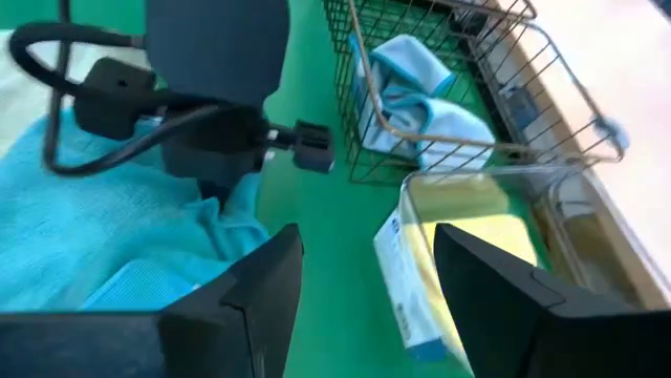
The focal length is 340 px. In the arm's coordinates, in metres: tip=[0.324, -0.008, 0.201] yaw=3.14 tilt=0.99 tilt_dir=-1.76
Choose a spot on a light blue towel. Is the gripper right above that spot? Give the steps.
Light blue towel: pixel (117, 240)
Spot straight below the gripper: (277, 353)
Gap right in the image ≈ -0.127 m
Gap up in the image ≈ 0.060 m
Image right, in the arm's axes = (cos(yaw), sin(yaw)) = (cos(3.14), sin(3.14)) = (-1.000, 0.002)
Image up, in the arm's axes = (-sin(yaw), cos(yaw)) = (-0.002, -1.000)
Move = gap right * image right + gap up * image up = -0.127 * (-1.000, 0.002) + 0.060 * (-0.002, -1.000) = (0.127, -0.060) m
Goal = tip + move = (0.324, -0.008) + (0.127, -0.060) = (0.451, -0.068) m
Length of the move = sqrt(0.127^2 + (-0.060)^2) = 0.140 m
Lined up (within 0.02 m)? 0.140 >= 0.02, so no
